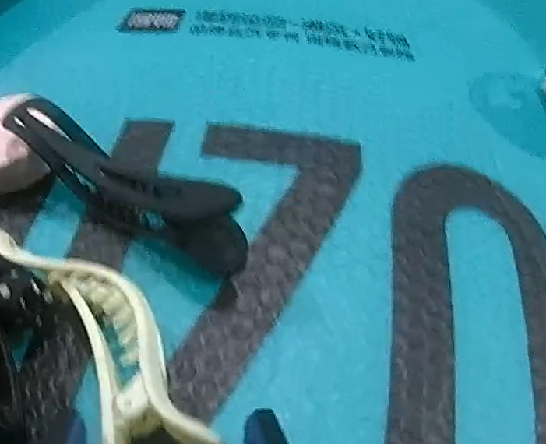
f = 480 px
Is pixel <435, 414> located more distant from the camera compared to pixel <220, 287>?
No
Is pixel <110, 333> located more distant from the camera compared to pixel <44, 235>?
No
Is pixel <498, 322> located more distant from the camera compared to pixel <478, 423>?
Yes
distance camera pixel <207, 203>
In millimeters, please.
About 148 mm
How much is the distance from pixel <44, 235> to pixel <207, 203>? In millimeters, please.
About 77 mm
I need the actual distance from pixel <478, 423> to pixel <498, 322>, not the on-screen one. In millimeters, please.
About 42 mm
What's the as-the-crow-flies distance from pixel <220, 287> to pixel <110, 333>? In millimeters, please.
About 42 mm
